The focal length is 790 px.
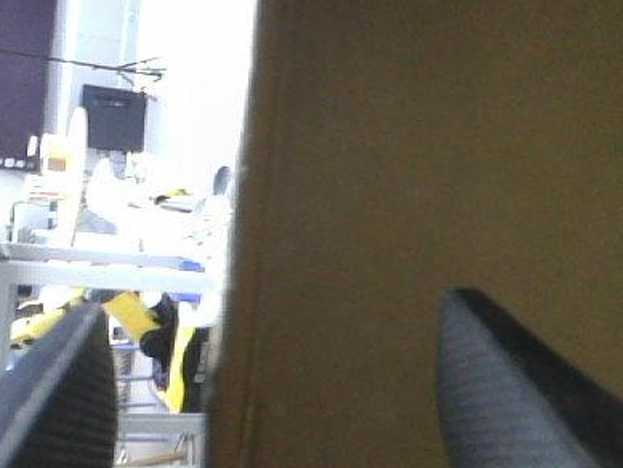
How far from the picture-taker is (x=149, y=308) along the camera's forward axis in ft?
12.044

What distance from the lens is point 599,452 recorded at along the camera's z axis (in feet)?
0.259

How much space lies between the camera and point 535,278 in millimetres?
184

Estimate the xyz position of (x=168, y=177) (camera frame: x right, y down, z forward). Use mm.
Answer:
(-946, -375, 5203)

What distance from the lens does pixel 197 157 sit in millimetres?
4728

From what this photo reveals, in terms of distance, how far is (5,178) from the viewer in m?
5.801

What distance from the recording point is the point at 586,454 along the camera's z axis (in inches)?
3.09

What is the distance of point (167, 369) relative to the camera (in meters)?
3.718

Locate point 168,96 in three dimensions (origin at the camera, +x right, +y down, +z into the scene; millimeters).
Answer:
(-1010, -969, 5501)

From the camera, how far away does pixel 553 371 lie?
95mm

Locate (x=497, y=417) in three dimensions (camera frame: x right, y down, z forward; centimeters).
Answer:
(2.1, 2.1, 9.7)

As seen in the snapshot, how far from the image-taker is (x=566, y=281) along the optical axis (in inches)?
7.35

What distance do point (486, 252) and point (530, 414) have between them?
9.5cm
